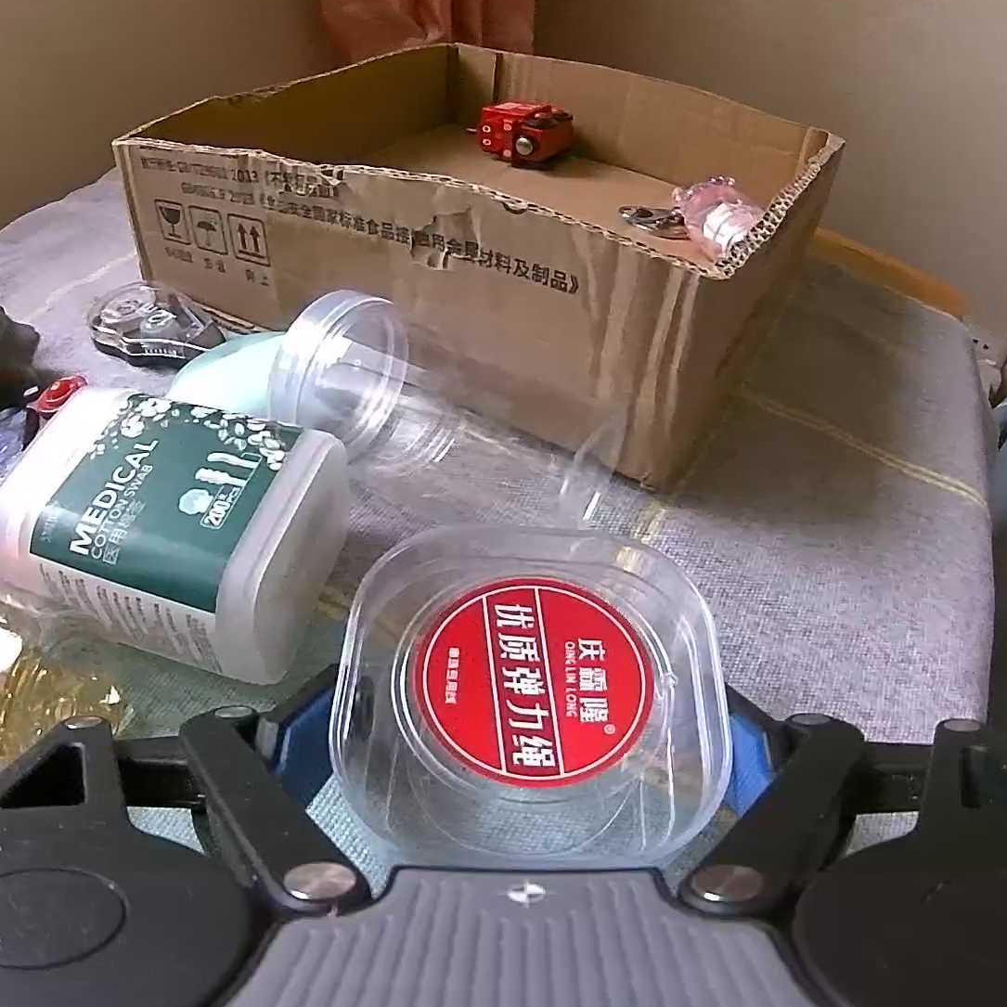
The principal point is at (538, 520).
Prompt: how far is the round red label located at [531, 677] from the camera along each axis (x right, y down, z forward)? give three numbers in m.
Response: [0.001, 0.027, 0.115]

